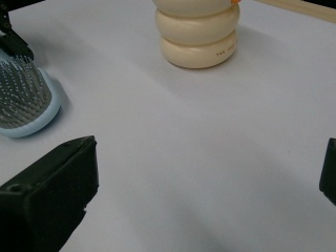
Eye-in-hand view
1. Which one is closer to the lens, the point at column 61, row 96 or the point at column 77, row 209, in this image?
The point at column 77, row 209.
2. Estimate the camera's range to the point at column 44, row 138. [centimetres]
25.0 centimeters.
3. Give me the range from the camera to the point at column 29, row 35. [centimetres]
42.9 centimeters.
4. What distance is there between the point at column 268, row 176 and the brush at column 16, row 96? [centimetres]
27.0 centimeters.
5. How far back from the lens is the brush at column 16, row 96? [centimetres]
26.2 centimeters.
